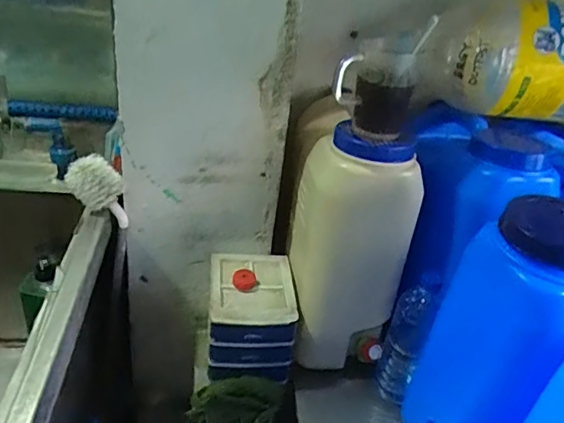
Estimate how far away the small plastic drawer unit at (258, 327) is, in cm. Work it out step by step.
Endpoints: (254, 255), (254, 376)
Actual size: about 20.9 cm
Size in the image = 376 - 255 = 121 px
Focal length: about 530 px
Distance from the camera = focal length * actual size / size in the image = 530 * 20.9 / 121 = 91.5 cm
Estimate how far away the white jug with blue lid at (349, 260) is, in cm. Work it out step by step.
Endpoints: (372, 142), (315, 369)
Actual size: about 37.3 cm
Size in the image = sqrt((372 - 315)^2 + (369 - 142)^2) = 234 px
Distance from the camera = focal length * actual size / size in the image = 530 * 37.3 / 234 = 84.5 cm
